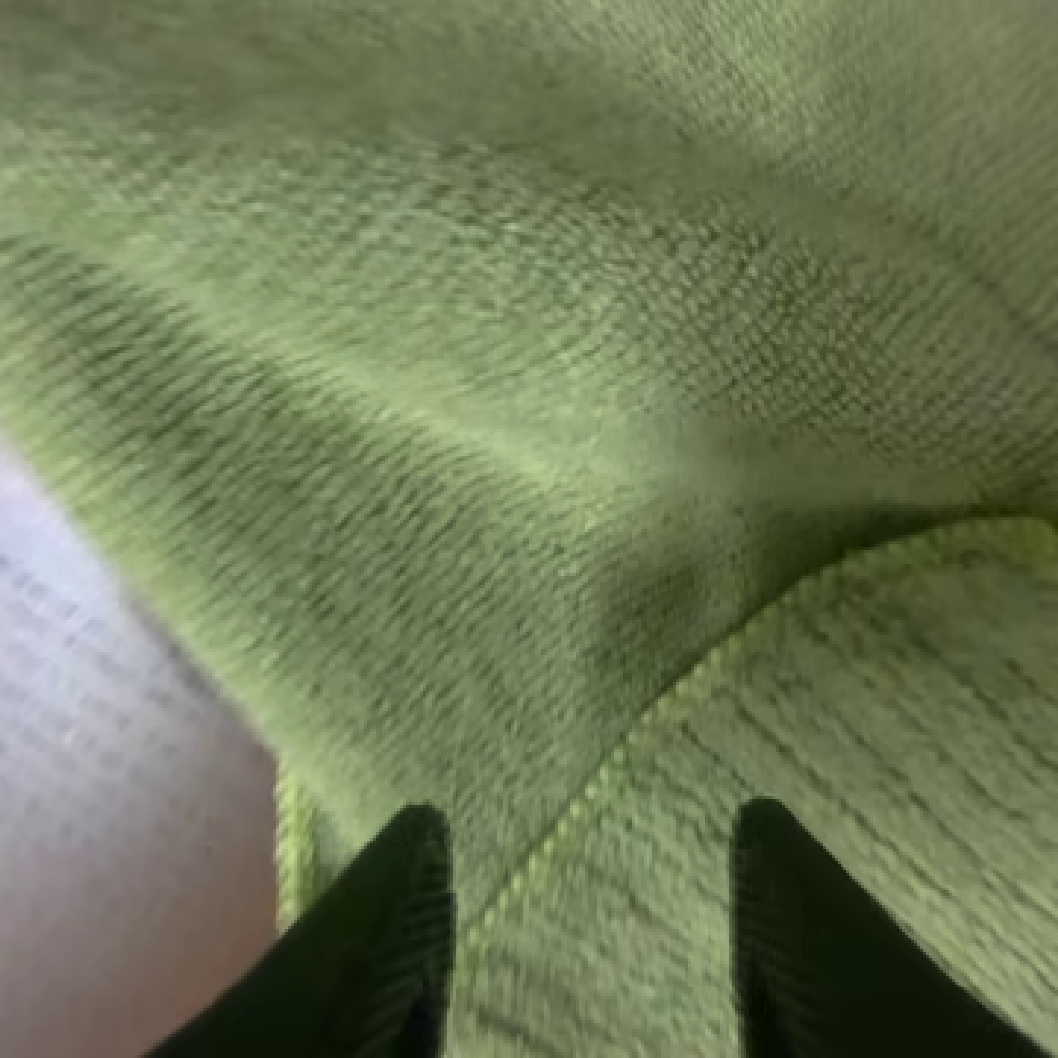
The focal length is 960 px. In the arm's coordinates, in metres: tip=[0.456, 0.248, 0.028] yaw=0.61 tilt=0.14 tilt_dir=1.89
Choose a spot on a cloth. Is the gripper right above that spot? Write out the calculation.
Cloth: pixel (492, 321)
Going straight down, the gripper lands at: (569, 714)
Error right in the picture ~ -0.009 m
Error up in the picture ~ 0.052 m
Picture right, in the arm's axes = (cos(yaw), sin(yaw)) = (cos(0.61), sin(0.61)) = (0.820, 0.573)
Picture up, in the arm's axes = (-sin(yaw), cos(yaw)) = (-0.573, 0.820)
Move = error right * picture right + error up * picture up = -0.009 * (0.820, 0.573) + 0.052 * (-0.573, 0.820) = (-0.037, 0.037) m
Goal = tip + move = (0.456, 0.248) + (-0.037, 0.037) = (0.419, 0.285) m
Distance to move = sqrt((-0.037)**2 + 0.037**2) = 0.052 m
Lined up (within 0.02 m)? 0.052 >= 0.02, so no
